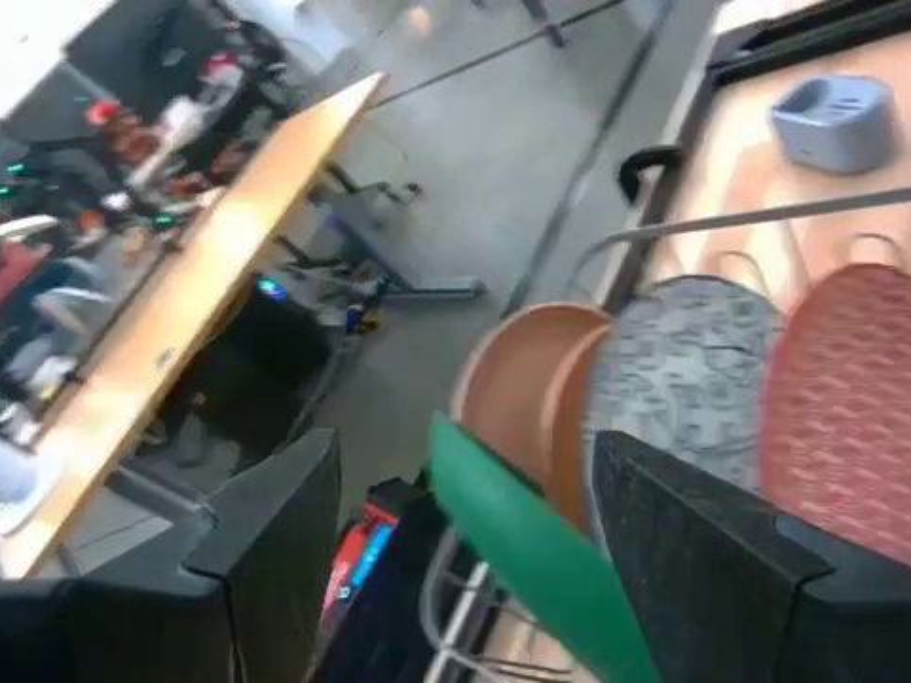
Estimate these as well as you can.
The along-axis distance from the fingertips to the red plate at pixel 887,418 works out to 162 millimeters.
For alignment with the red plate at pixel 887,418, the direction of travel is right.
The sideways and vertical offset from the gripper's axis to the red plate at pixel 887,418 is 212 millimeters to the right and 74 millimeters down.
